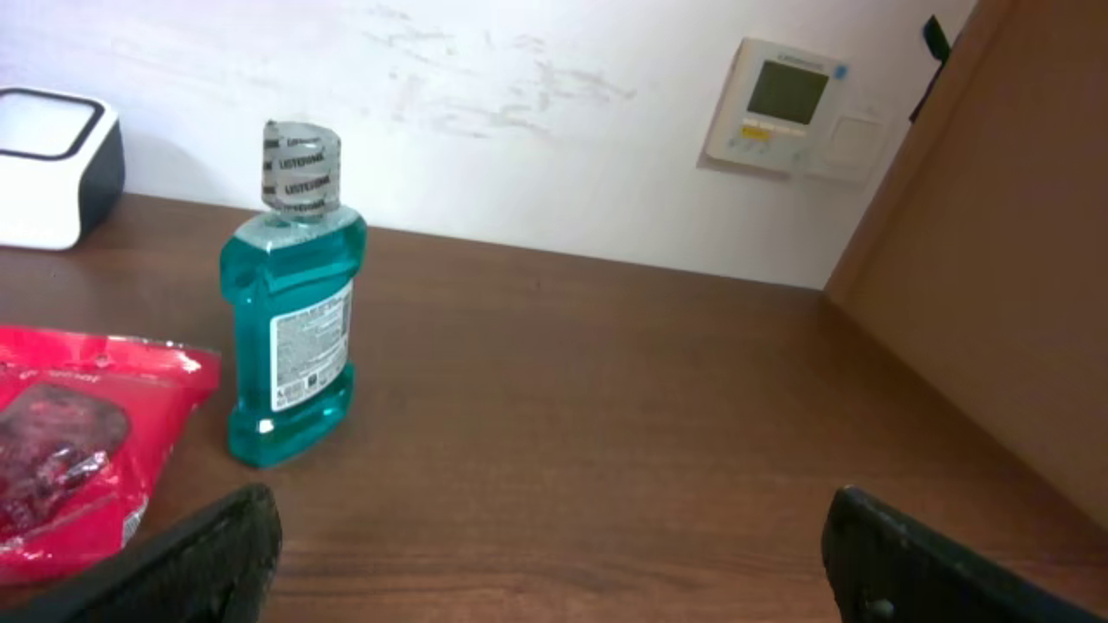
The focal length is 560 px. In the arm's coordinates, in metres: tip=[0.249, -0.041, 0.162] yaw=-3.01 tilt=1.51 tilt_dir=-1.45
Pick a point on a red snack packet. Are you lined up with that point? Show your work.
Red snack packet: at (101, 391)
Going straight down, the gripper lands: below the picture
Gap right in the picture ~ -0.193 m
Gap up in the picture ~ 0.148 m
Picture right, in the arm's axes = (cos(yaw), sin(yaw)) = (cos(-3.01), sin(-3.01)) = (-0.991, -0.131)
Picture up, in the arm's axes = (-sin(yaw), cos(yaw)) = (0.131, -0.991)
Move = gap right * picture right + gap up * picture up = -0.193 * (-0.991, -0.131) + 0.148 * (0.131, -0.991) = (0.211, -0.121) m
Target = tip + move = (0.249, -0.041) + (0.211, -0.121) = (0.460, -0.162) m
Length of the move = sqrt(0.211**2 + (-0.121)**2) = 0.243 m
Lined up (within 0.02 m)? 0.243 >= 0.02, so no
